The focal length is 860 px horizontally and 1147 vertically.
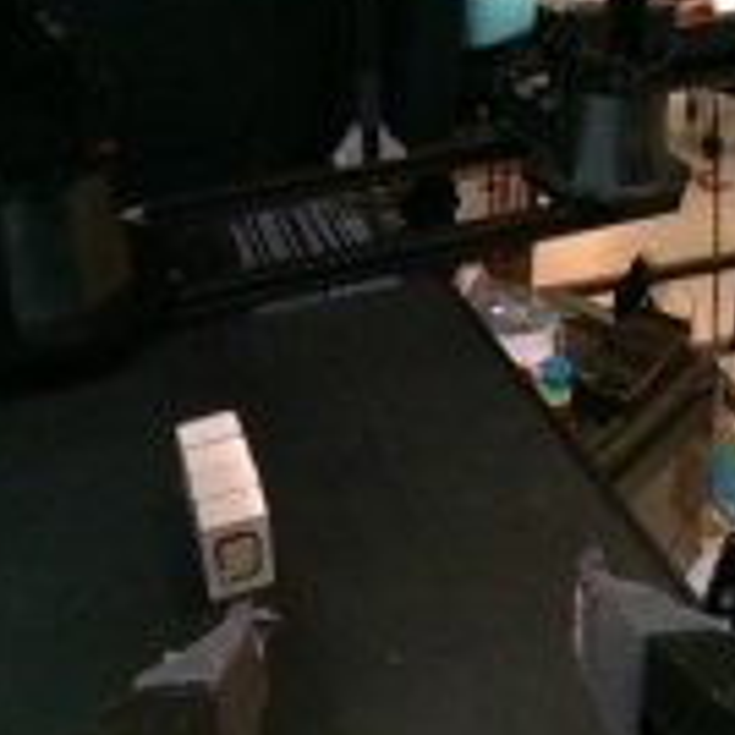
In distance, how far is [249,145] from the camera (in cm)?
97.2

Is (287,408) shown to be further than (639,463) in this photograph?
No

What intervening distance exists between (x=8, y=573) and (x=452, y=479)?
0.858 ft

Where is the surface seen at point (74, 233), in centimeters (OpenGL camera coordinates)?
(-21.8, 7.3, -66.2)

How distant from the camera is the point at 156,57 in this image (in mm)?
905

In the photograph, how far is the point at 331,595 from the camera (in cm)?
46.2

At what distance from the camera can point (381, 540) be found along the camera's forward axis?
49.3 centimetres

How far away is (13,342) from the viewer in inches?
25.31

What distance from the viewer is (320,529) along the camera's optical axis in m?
0.502

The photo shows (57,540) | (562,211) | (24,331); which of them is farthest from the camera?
(562,211)

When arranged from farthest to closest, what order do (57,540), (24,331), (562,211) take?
(562,211) > (24,331) > (57,540)

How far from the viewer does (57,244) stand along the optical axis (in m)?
0.658

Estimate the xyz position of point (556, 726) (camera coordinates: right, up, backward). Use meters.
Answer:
(0.089, -0.127, -0.390)

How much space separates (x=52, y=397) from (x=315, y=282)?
222 millimetres

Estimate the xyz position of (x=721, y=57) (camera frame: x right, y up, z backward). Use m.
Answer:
(0.446, 0.291, -1.096)

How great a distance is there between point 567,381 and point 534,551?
0.517 m

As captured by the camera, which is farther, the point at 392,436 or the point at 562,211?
the point at 562,211

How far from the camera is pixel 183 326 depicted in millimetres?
695

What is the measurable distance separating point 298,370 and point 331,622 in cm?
21.4

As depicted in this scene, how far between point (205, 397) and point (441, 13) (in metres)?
0.522

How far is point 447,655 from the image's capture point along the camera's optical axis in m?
0.426

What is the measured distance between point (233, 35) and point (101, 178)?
29.8 cm
